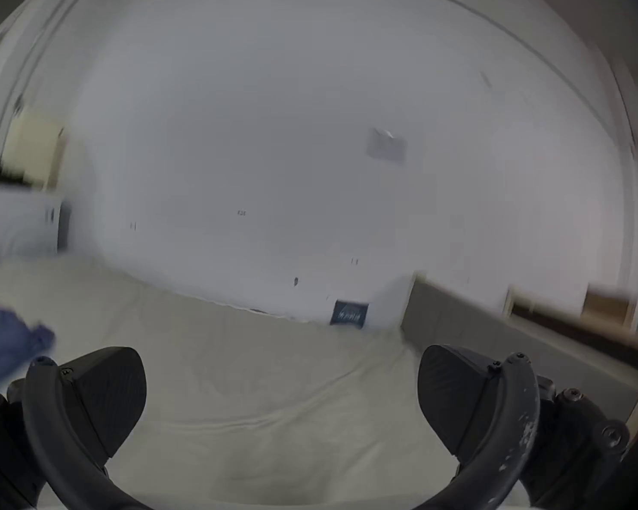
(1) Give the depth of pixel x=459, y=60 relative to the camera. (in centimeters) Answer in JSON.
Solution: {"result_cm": 117.2}
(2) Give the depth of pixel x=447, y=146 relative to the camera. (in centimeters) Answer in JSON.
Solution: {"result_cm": 122.2}
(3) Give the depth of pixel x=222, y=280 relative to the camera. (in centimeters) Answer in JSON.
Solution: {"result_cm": 117.7}
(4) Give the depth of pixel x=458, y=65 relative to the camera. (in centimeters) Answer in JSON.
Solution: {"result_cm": 117.4}
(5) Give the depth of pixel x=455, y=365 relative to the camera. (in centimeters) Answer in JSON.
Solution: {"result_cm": 7.5}
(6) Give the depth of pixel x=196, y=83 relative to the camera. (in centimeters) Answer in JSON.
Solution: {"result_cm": 102.7}
